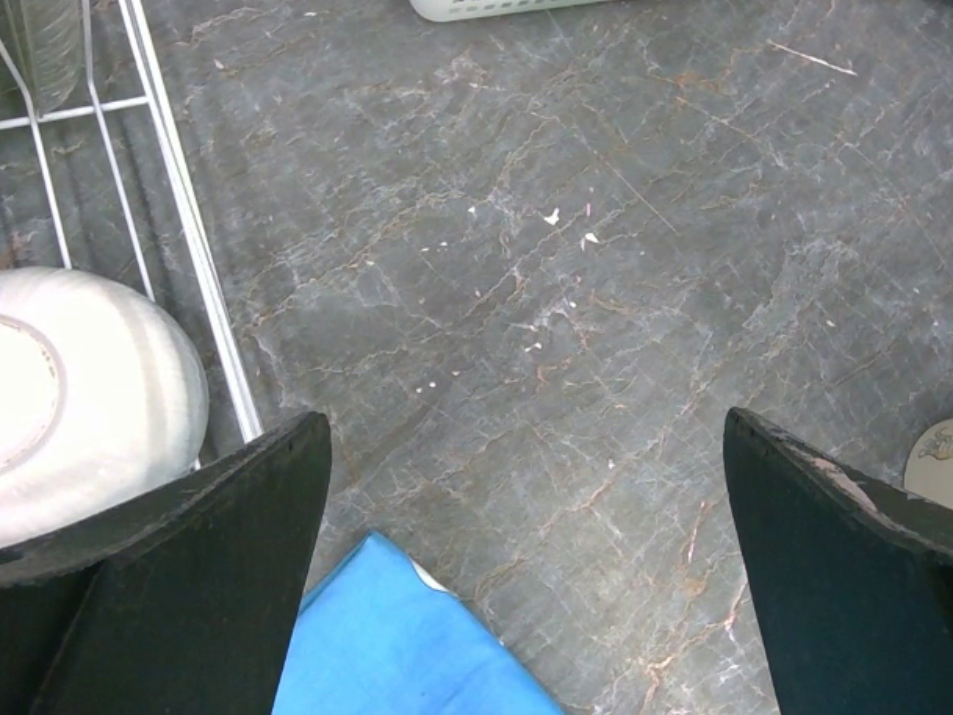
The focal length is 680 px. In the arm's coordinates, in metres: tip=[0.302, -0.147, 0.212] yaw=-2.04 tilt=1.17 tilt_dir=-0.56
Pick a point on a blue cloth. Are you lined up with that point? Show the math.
Blue cloth: at (391, 651)
Where the gripper would land if lowered vertically: (443, 485)
Offset right in the picture ≈ -0.023 m
Offset up in the picture ≈ -0.074 m
Picture right, in the arm's axes = (cos(yaw), sin(yaw)) = (cos(-2.04), sin(-2.04)) = (-0.452, -0.892)
Picture up, in the arm's axes = (-sin(yaw), cos(yaw)) = (0.892, -0.452)
Move = offset right * picture right + offset up * picture up = -0.023 * (-0.452, -0.892) + (-0.074) * (0.892, -0.452) = (-0.056, 0.054) m
Goal = tip + move = (0.302, -0.147) + (-0.056, 0.054) = (0.246, -0.093) m
Distance to move = sqrt((-0.056)^2 + 0.054^2) = 0.078 m
Lined up (within 0.02 m)? 0.078 >= 0.02, so no
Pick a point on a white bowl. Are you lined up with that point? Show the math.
White bowl: at (36, 395)
Where the gripper would land if lowered vertically: (443, 485)
Offset right in the picture ≈ -0.147 m
Offset up in the picture ≈ 0.022 m
Picture right, in the arm's axes = (cos(yaw), sin(yaw)) = (cos(-2.04), sin(-2.04)) = (-0.452, -0.892)
Picture up, in the arm's axes = (-sin(yaw), cos(yaw)) = (0.892, -0.452)
Move = offset right * picture right + offset up * picture up = -0.147 * (-0.452, -0.892) + 0.022 * (0.892, -0.452) = (0.086, 0.121) m
Goal = tip + move = (0.302, -0.147) + (0.086, 0.121) = (0.388, -0.026) m
Distance to move = sqrt(0.086^2 + 0.121^2) = 0.148 m
Lined up (within 0.02 m)? 0.148 >= 0.02, so no
